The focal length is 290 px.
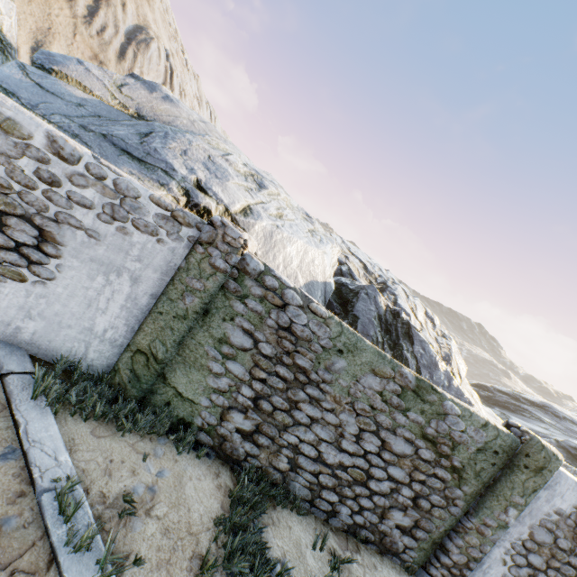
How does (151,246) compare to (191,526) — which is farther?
(151,246)

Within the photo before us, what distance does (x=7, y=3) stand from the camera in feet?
25.4

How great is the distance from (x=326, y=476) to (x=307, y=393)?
150 cm

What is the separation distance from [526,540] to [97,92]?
13.6 m

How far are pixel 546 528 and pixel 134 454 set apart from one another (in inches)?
277

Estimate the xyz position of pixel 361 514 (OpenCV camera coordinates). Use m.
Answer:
(1.26, 3.87, 4.95)

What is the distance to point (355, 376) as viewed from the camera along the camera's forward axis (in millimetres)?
4629

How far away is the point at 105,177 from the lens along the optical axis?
12.7 feet

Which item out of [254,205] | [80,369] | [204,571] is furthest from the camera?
[254,205]

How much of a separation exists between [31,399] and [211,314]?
2383 millimetres

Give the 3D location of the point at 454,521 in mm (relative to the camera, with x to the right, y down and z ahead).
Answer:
(2890, 4049, 5012)

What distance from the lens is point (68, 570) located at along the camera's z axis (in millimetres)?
2457

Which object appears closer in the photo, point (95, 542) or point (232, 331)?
point (95, 542)

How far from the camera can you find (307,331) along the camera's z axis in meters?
4.51

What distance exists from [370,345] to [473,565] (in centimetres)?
430

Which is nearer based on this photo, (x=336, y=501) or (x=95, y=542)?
(x=95, y=542)

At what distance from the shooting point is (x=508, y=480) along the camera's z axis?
189 inches

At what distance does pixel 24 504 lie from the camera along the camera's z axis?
8.88ft

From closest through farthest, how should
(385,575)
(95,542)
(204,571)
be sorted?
(95,542) → (204,571) → (385,575)

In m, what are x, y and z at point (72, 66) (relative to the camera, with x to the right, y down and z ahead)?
(-5.59, -5.75, 7.46)

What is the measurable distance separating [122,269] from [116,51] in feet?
98.9

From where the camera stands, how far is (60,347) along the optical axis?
4.29m

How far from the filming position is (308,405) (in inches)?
183
